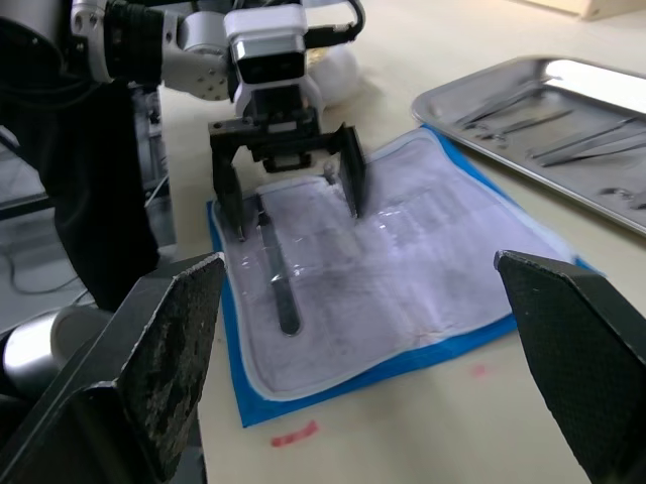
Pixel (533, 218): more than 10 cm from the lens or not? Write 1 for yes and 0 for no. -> 1
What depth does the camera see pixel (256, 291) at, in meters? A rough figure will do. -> 0.21
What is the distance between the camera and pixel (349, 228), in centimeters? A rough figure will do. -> 24
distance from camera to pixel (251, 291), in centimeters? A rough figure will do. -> 21
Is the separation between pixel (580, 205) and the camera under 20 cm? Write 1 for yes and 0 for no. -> 0
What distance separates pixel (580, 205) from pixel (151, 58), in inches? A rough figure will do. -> 13
